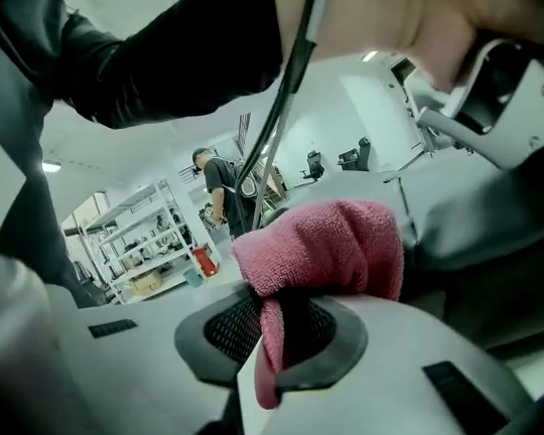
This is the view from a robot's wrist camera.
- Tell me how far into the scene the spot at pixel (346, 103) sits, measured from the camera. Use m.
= 2.497
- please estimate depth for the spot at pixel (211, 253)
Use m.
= 2.876
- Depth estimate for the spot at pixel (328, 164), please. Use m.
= 4.051
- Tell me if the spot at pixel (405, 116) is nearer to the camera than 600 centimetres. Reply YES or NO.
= YES
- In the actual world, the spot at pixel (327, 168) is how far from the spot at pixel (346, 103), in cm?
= 193.6
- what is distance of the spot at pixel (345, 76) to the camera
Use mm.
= 2276
